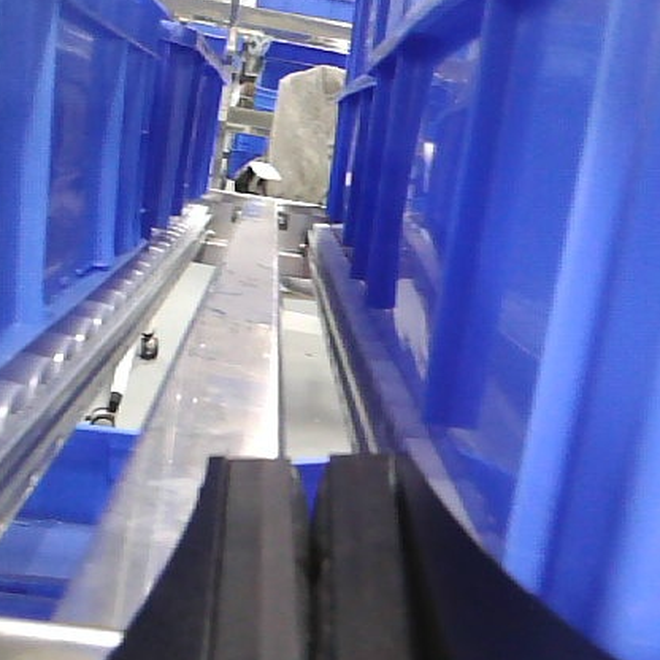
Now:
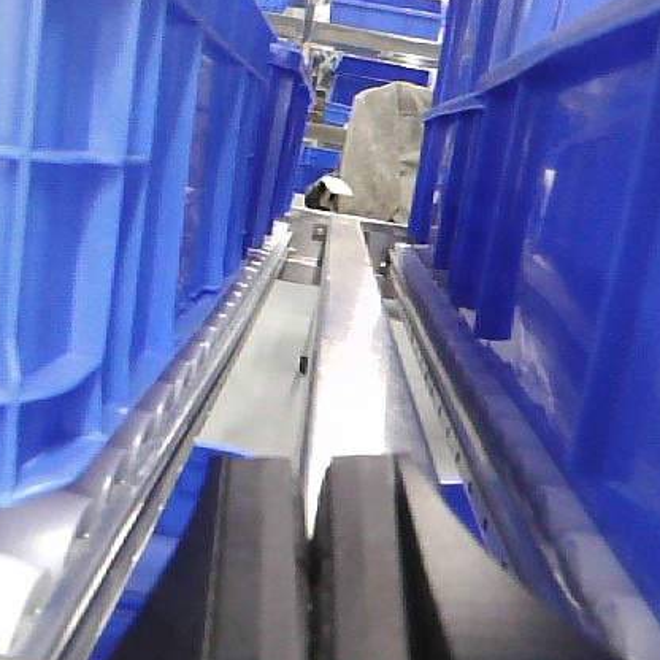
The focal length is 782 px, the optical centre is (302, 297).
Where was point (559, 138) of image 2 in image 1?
[437, 111]
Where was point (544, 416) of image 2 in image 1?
[417, 375]
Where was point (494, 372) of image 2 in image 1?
[382, 339]
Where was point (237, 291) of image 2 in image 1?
[137, 269]
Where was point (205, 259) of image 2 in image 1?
[93, 235]
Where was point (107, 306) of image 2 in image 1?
out of view
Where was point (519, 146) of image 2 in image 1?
[400, 120]
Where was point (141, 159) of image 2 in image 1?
out of view
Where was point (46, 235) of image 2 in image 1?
out of view
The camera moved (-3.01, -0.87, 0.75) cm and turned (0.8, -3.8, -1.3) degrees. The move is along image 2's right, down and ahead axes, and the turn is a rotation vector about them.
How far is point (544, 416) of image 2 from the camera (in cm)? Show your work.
Match in image 1: (417, 375)
Lens distortion: small
Corrected for the turn = (417, 375) rotated by (-0.8, 3.8, 1.3) degrees = (469, 390)
Shift in x = 469 − 544 = -75 px
Pixels from centre = 469 − 302 = 167 px
Depth = (focal length × move right − pixels from centre × move ahead) ÷ shift = (782 × (-3.01) − 167 × 0.75) ÷ (-75) = (-2353.82 − 125.25) ÷ (-75) = -2479.07 ÷ (-75) = 33.1 cm
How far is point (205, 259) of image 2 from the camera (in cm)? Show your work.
Match in image 1: (93, 235)
Lens distortion: small
Corrected for the turn = (93, 235) rotated by (-0.8, 3.8, 1.3) degrees = (149, 243)
Shift in x = 149 − 205 = -56 px
Pixels from centre = 149 − 302 = -153 px
Depth = (focal length × move right − pixels from centre × move ahead) ÷ shift = (782 × (-3.01) − (-153) × 0.75) ÷ (-56) = (-2353.82 − (-114.75)) ÷ (-56) = -2239.07 ÷ (-56) = 40.0 cm
